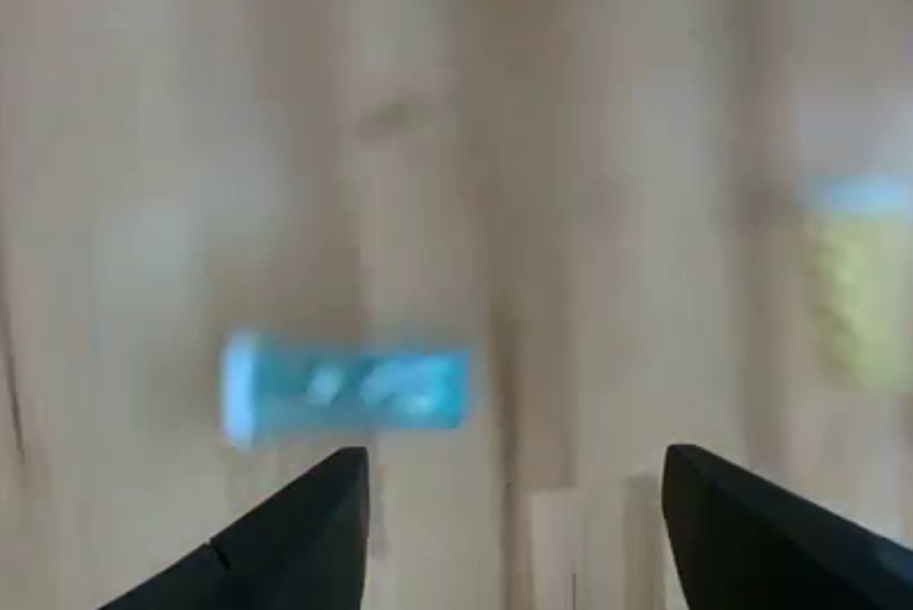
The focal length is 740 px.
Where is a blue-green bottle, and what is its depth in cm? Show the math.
Position in the image: (347, 386)
Edge pixels: (220, 388), (470, 388)
Size in pixels = 470 - 220 = 250 px
Actual size ≈ 6.9 cm
Distance = focal length · actual size / size in pixels = 740 · 6.9 / 250 = 20.4 cm
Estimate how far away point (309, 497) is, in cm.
8.8
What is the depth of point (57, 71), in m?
0.19
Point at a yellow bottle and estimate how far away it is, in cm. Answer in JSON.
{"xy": [852, 298], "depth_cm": 23.8}
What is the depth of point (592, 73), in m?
0.21
